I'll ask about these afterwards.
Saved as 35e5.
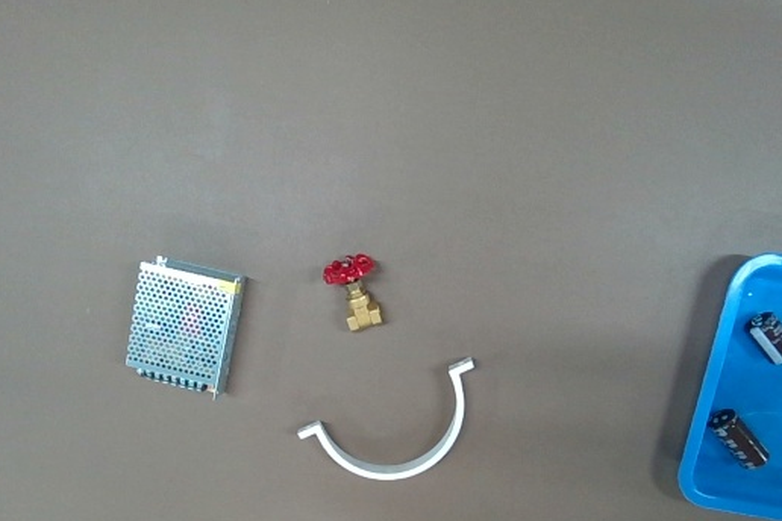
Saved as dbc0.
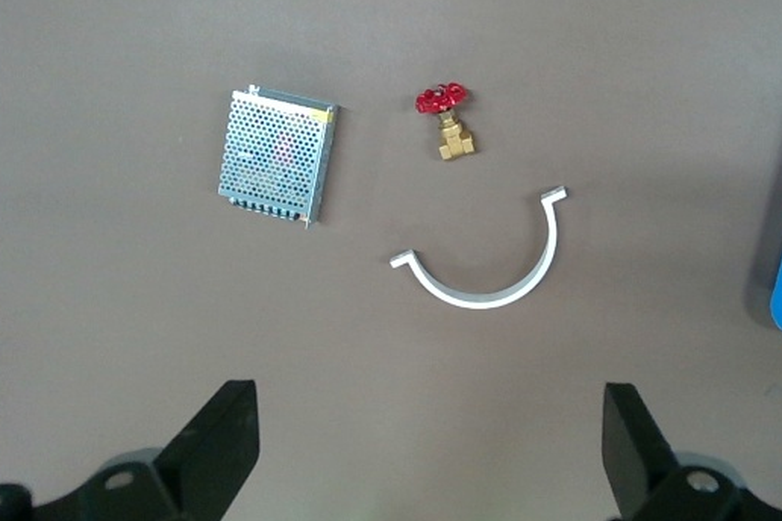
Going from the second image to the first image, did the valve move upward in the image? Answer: no
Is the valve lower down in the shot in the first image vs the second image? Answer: yes
